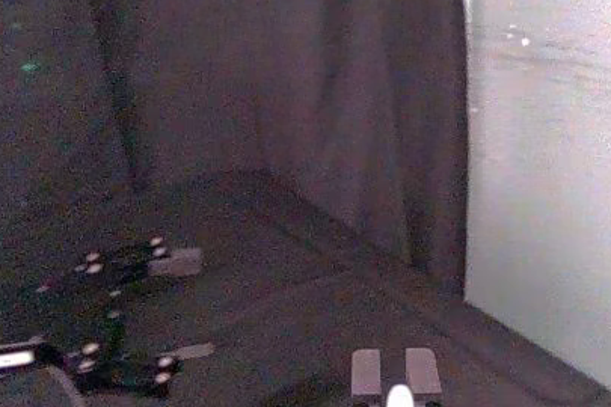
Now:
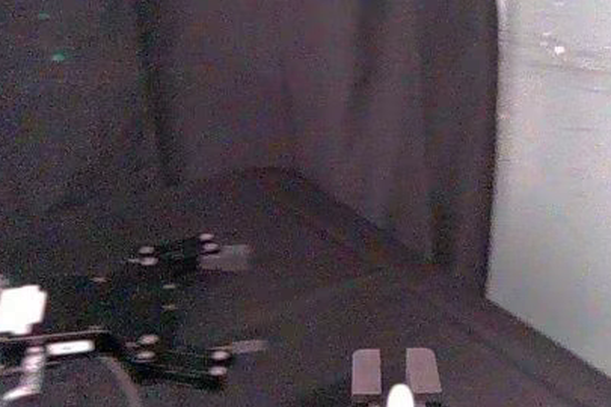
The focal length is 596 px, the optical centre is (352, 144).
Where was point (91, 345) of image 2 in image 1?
[31, 357]
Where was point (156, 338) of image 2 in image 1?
[98, 347]
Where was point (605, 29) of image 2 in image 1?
[569, 19]
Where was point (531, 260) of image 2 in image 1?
[509, 255]
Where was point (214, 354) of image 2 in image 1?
[161, 361]
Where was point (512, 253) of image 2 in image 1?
[489, 249]
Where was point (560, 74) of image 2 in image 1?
[527, 66]
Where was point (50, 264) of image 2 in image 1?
[12, 276]
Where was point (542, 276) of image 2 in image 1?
[520, 271]
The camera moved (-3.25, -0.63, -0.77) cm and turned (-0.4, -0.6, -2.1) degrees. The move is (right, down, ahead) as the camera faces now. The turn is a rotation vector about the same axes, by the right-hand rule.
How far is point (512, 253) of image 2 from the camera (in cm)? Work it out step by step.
In image 1: (489, 249)
Lens distortion: small
Corrected for the turn = (489, 249) rotated by (0.4, 0.6, 2.1) degrees = (492, 250)
Shift in x = 492 − 512 = -20 px
Pixels from centre = 492 − 352 = 140 px
Depth = (focal length × move right − pixels from centre × move ahead) ÷ shift = (596 × (-3.25) − 140 × (-0.77)) ÷ (-20) = (-1937 − (-107.8)) ÷ (-20) = -1829.2 ÷ (-20) = 91.5 cm
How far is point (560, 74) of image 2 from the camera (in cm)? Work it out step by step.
In image 1: (527, 66)
Lens distortion: small
Corrected for the turn = (527, 66) rotated by (0.4, 0.6, 2.1) degrees = (537, 68)
Shift in x = 537 − 560 = -23 px
Pixels from centre = 537 − 352 = 185 px
Depth = (focal length × move right − pixels from centre × move ahead) ÷ shift = (596 × (-3.25) − 185 × (-0.77)) ÷ (-23) = (-1937 − (-142.45)) ÷ (-23) = -1794.55 ÷ (-23) = 78.0 cm
